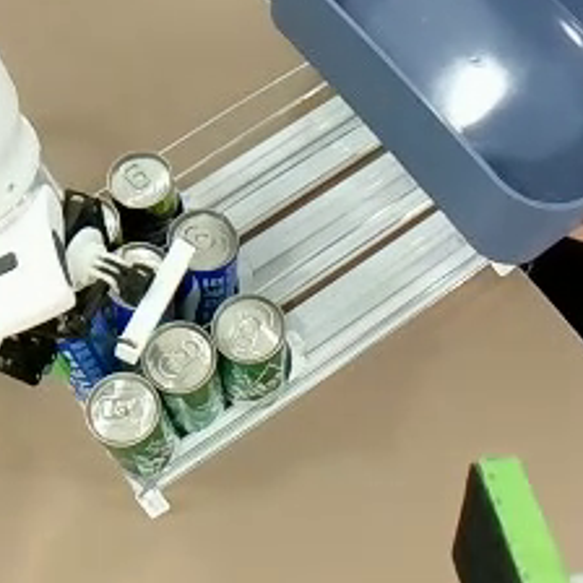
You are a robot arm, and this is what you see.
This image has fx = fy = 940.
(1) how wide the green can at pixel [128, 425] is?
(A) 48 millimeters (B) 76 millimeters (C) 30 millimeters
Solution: A
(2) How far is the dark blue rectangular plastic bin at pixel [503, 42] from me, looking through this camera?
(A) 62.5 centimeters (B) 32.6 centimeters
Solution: A
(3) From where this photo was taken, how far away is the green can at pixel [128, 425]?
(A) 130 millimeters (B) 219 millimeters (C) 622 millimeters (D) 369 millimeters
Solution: C
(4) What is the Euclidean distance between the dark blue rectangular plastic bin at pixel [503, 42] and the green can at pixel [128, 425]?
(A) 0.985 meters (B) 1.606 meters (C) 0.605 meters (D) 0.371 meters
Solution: D
